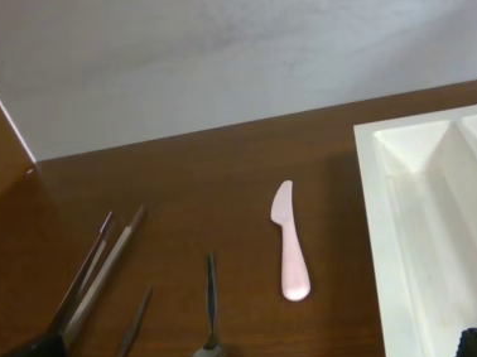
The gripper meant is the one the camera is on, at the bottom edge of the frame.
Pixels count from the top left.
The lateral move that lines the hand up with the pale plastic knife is 2.4 centimetres right.
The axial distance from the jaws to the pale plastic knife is 18.7 centimetres.
